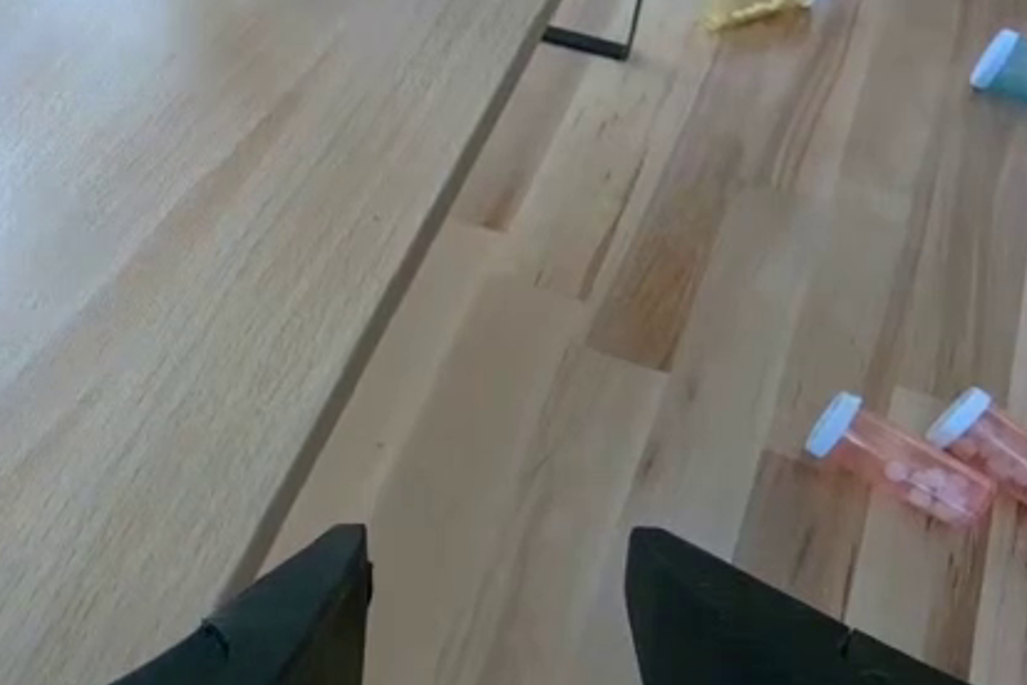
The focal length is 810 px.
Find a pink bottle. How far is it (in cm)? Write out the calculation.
Location: (857, 440)
Opposite edges: (818, 418), (988, 505)
Size in the image = √((988 − 818)² + (505 − 418)²) = 191 px
True size ≈ 7.3 cm
Depth = focal length × true size ÷ size in the image = 810 × 7.3 ÷ 191 = 31.0 cm
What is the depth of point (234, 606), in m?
0.079
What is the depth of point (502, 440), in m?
0.327
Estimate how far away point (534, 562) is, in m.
0.305
